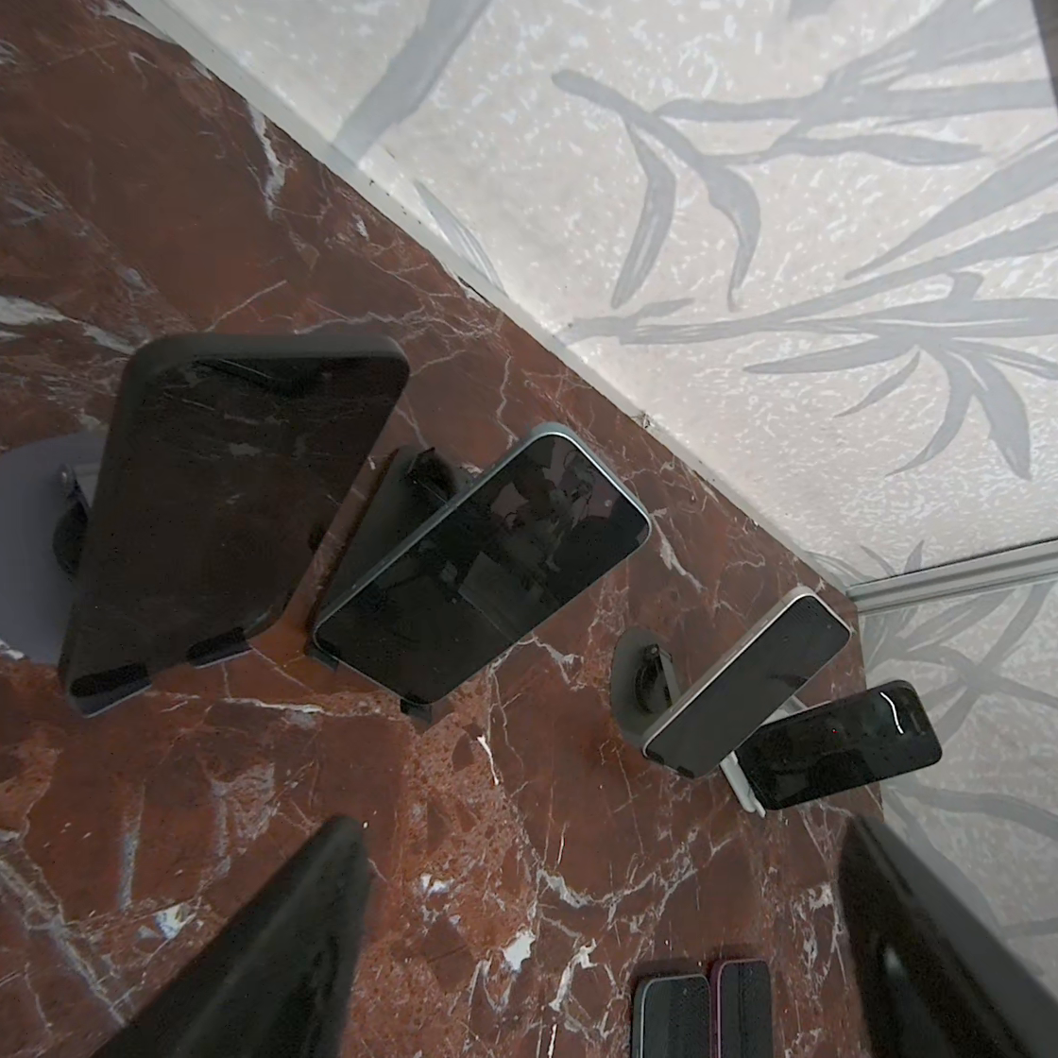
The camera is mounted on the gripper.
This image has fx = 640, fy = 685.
If the dark-cased phone at 246,422 were picked up and set down at the black phone at 863,737, which way would it have moved across the image: left or right?
Options: right | left
right
Across the image, toward the grey stand at 13,504, which way does the black-cased phone at 668,1013 need to go? Left or right?
Options: left | right
left
i need to know: does the grey stand at 13,504 go farther from the camera or closer to the camera when it's moved to the black phone at 863,737?
Options: closer | farther
farther
The dark-cased phone at 246,422 is fixed. To meet it, should the black phone at 863,737 go farther from the camera or closer to the camera? Reply with one of those two words.
Options: closer | farther
closer
camera-relative depth of the black-cased phone at 668,1013 versus the dark-cased phone at 246,422: farther or closer?
Options: farther | closer
farther
Moving the dark-cased phone at 246,422 toward the black phone at 863,737: up or down, as seen in the picture?
Options: down | up
down
